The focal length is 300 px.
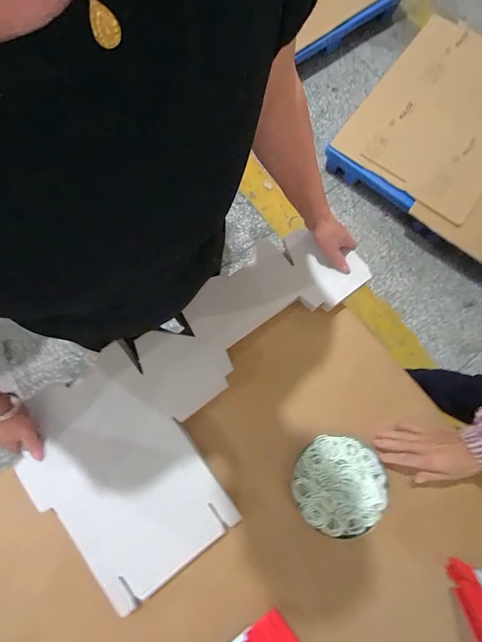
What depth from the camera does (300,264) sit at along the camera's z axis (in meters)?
0.588

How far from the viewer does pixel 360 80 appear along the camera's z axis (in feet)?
4.947

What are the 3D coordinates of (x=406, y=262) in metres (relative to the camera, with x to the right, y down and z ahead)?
(0.739, -0.262, 1.349)

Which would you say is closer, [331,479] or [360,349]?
[331,479]

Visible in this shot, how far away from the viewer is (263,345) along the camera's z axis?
2.044ft

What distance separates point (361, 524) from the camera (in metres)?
0.524

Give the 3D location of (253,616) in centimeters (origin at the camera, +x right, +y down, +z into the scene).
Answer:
(2.1, 48.5, 49.4)

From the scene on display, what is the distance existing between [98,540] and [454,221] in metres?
1.606

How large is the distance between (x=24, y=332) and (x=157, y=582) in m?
1.136

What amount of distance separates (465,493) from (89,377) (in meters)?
0.707

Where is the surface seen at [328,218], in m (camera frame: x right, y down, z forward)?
(0.148, -0.173, 0.509)

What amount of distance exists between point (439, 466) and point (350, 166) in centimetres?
131.3

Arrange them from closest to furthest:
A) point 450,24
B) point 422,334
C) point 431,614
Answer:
point 431,614
point 422,334
point 450,24

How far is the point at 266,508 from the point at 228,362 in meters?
0.276

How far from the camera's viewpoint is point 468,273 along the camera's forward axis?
132.5 cm

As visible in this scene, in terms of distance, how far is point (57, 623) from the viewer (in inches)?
33.19

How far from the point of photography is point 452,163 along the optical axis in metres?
1.310

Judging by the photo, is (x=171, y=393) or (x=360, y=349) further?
(x=360, y=349)

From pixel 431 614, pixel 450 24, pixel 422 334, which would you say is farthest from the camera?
pixel 450 24

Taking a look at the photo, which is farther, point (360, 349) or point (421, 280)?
point (421, 280)

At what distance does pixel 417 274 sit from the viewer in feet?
4.416

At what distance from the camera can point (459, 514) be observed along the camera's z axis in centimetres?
54.1

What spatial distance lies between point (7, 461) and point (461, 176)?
216.4 cm
